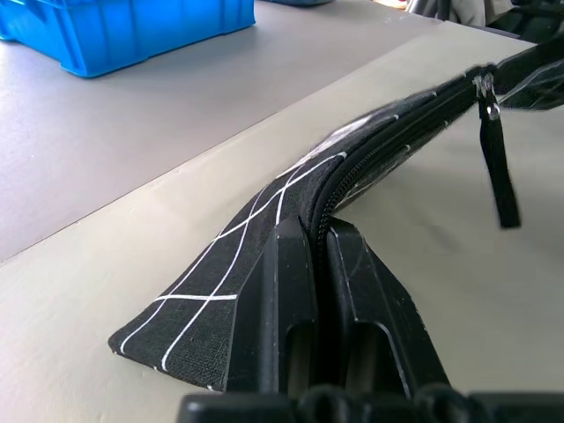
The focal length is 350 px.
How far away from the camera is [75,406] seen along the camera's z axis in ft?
0.433

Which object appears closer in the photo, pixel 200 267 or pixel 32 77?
pixel 200 267

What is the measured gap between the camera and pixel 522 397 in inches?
1.86

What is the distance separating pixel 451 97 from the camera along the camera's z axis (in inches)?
4.98

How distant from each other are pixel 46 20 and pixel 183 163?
211 millimetres

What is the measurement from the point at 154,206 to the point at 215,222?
0.130 feet

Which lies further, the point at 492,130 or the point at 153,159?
the point at 153,159

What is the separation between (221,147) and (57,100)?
157 millimetres

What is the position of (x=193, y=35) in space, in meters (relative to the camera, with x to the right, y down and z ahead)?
(-0.104, -0.209, 0.408)

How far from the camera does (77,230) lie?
0.193 metres

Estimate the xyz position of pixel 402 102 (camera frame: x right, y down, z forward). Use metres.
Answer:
(0.043, -0.039, 0.124)

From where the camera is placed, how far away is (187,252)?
0.189 metres

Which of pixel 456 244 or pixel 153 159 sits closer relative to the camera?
pixel 456 244

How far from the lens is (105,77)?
332mm

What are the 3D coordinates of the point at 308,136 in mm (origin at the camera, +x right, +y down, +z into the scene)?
(22, -63, 288)

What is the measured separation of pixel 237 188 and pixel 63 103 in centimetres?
18.3

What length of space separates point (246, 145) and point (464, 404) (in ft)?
0.789

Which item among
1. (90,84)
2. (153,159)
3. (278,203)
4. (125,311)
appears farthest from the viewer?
(90,84)

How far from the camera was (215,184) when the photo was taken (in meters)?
0.233

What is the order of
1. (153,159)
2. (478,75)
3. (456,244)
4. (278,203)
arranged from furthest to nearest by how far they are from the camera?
(153,159)
(456,244)
(478,75)
(278,203)

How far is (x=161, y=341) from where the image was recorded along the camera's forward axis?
0.133m

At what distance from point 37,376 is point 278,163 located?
0.184 metres

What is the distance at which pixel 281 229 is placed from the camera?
0.260 feet
